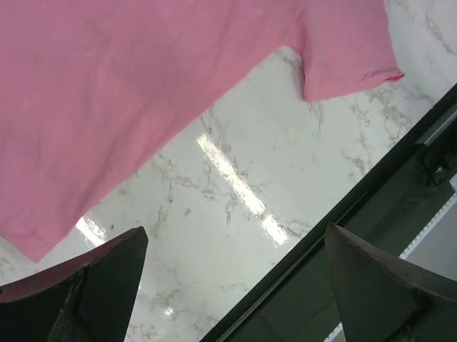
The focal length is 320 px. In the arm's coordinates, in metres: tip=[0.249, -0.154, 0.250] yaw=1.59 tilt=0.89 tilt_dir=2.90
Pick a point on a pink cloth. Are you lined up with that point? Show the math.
Pink cloth: pixel (88, 83)
Where the gripper would land if it went straight down: (174, 203)
Gap right in the image ≈ -0.091 m
Gap up in the image ≈ 0.132 m
Image right, in the arm's axes = (cos(yaw), sin(yaw)) = (cos(1.59), sin(1.59)) = (-0.019, 1.000)
Image up, in the arm's axes = (-sin(yaw), cos(yaw)) = (-1.000, -0.019)
Move = gap right × image right + gap up × image up = -0.091 × (-0.019, 1.000) + 0.132 × (-1.000, -0.019) = (-0.130, -0.094) m
New position = tip + move = (0.249, -0.154) + (-0.130, -0.094) = (0.119, -0.248) m
Distance to move = √((-0.130)² + (-0.094)²) = 0.160 m
Lined up (within 0.02 m)? 0.160 ≥ 0.02, so no
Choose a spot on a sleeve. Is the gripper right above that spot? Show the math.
Sleeve: pixel (343, 46)
Where the gripper would land if it went straight down: (174, 203)
Gap right in the image ≈ 0.239 m
Gap up in the image ≈ 0.217 m
Image right, in the arm's axes = (cos(yaw), sin(yaw)) = (cos(1.59), sin(1.59)) = (-0.019, 1.000)
Image up, in the arm's axes = (-sin(yaw), cos(yaw)) = (-1.000, -0.019)
Move = gap right × image right + gap up × image up = 0.239 × (-0.019, 1.000) + 0.217 × (-1.000, -0.019) = (-0.222, 0.235) m
New position = tip + move = (0.249, -0.154) + (-0.222, 0.235) = (0.027, 0.081) m
Distance to move = √((-0.222)² + 0.235²) = 0.323 m
Lined up (within 0.02 m)? 0.323 ≥ 0.02, so no
